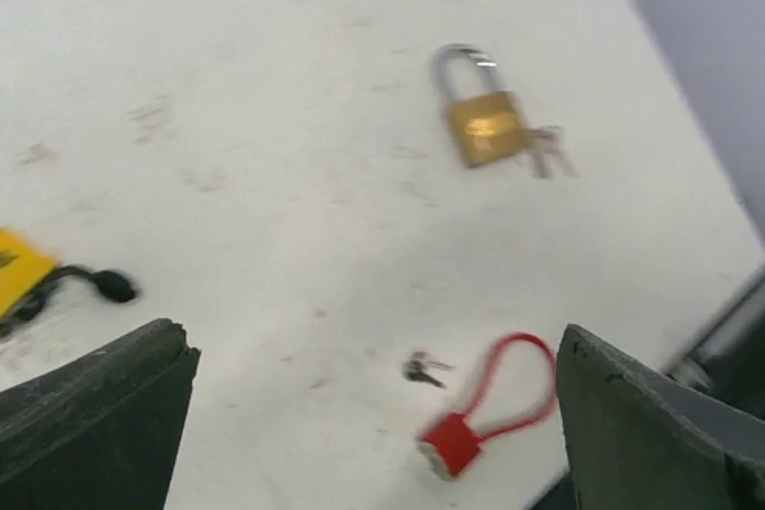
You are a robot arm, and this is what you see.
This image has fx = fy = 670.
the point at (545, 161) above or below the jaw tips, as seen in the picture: Above
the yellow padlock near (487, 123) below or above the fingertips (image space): Above
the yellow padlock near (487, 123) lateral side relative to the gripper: Right
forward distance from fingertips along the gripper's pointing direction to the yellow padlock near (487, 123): 33.4 centimeters
